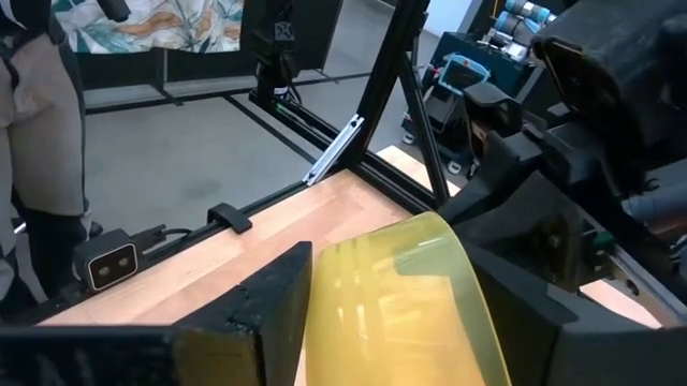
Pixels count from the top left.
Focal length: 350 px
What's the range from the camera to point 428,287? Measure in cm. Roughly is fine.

8 cm

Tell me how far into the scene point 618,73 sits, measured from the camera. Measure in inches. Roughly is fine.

5 in

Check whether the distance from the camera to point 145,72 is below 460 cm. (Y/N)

Y

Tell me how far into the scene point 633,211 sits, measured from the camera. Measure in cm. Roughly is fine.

15 cm

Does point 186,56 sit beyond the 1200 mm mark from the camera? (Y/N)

Y

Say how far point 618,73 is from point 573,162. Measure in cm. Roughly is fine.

4 cm

